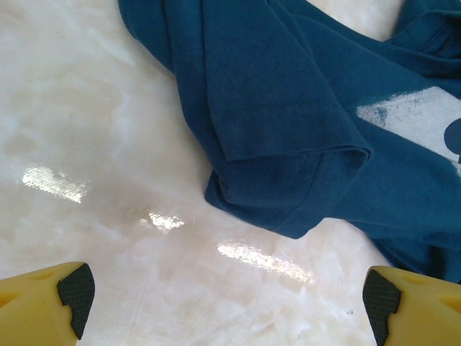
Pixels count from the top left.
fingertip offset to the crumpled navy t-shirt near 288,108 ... 30mm right, 40mm up, 73mm forward
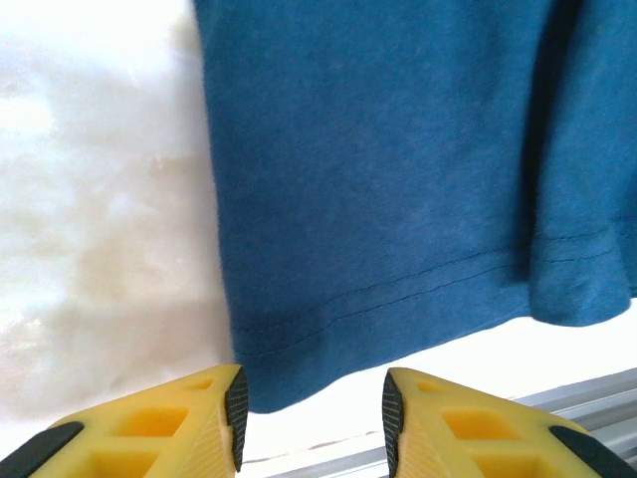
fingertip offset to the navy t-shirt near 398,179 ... 23mm right, 39mm up, 39mm forward
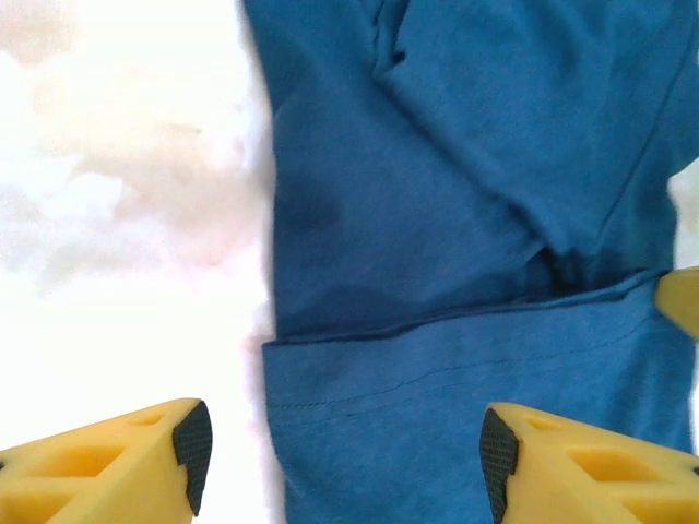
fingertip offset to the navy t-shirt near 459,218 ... 45mm right, 13mm up, 94mm forward
